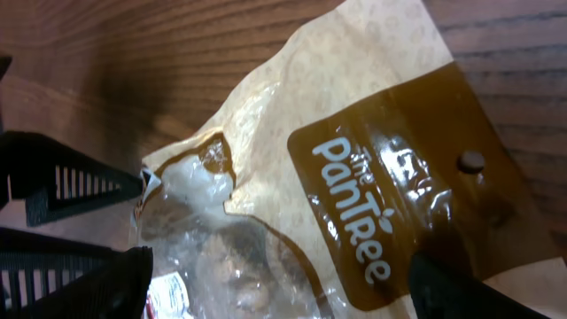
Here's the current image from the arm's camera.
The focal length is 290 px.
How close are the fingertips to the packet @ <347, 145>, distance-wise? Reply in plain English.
Distance from the claw tips to the packet @ <347, 145> is estimated at 51 millimetres.
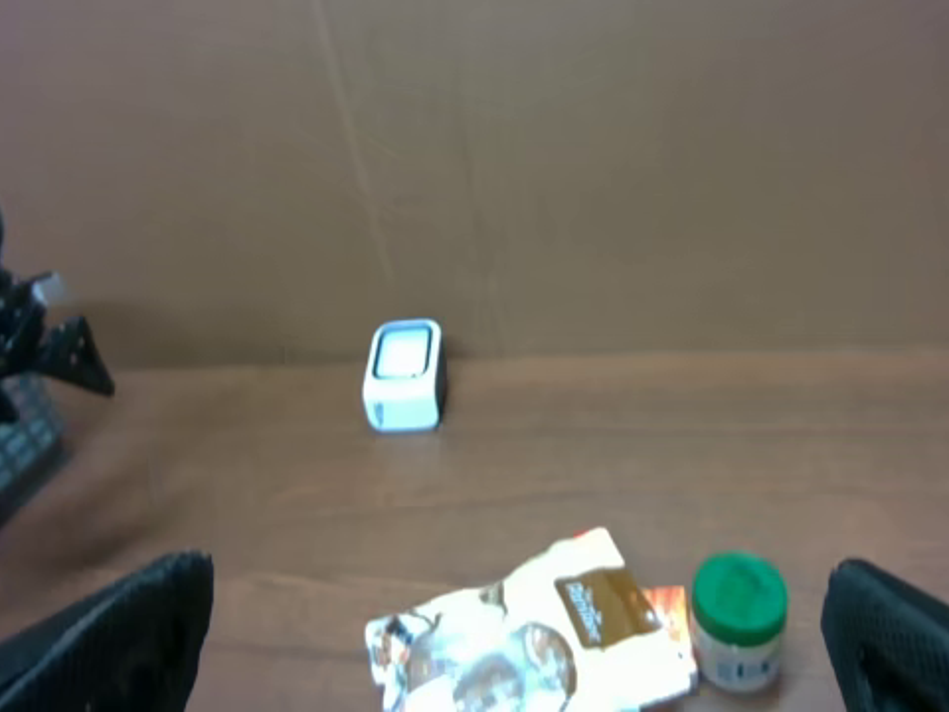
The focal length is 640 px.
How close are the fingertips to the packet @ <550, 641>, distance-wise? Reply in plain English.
Distance from the claw tips to the packet @ <550, 641> is estimated at 423 millimetres.
